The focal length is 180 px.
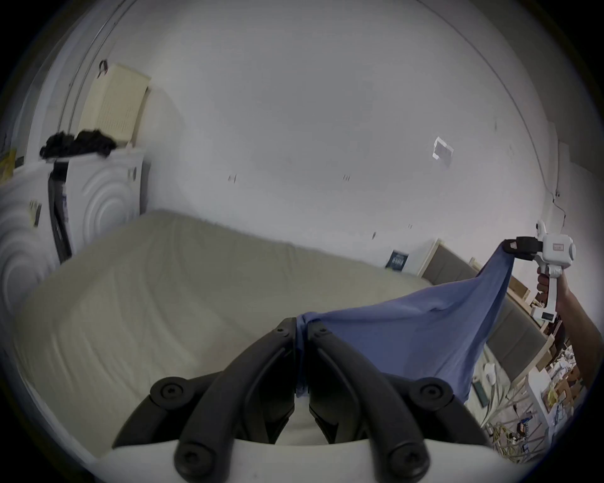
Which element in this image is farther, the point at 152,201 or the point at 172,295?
the point at 152,201

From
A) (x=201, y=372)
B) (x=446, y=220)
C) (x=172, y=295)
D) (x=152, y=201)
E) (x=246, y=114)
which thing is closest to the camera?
(x=201, y=372)

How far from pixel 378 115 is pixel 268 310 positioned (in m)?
1.199

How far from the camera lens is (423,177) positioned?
1.035 meters

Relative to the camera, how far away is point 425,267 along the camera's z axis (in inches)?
49.51

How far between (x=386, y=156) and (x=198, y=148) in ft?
3.778

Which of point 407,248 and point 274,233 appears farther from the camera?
point 407,248

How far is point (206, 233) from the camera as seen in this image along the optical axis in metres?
0.822

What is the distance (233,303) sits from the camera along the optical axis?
19.48 inches

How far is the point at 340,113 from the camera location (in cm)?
85.0

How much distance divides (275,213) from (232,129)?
22.53 inches

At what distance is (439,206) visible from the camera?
3.729 feet

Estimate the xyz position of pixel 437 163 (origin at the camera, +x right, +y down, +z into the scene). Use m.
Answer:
(1.007, -0.588, 0.995)

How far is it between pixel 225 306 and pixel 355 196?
3.075 feet

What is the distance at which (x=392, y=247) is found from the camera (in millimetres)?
1234

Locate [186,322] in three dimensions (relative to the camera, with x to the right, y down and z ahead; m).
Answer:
(-0.297, 0.207, 0.369)

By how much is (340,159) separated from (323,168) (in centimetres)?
11.8

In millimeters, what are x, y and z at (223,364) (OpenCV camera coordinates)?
(-176, 276, 315)

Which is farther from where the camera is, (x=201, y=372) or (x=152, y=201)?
(x=152, y=201)

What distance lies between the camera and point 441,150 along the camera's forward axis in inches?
37.49

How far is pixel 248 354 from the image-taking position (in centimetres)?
6.6

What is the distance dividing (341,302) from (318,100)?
1062mm

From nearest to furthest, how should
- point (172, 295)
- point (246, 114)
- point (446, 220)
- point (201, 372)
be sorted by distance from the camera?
1. point (201, 372)
2. point (172, 295)
3. point (246, 114)
4. point (446, 220)
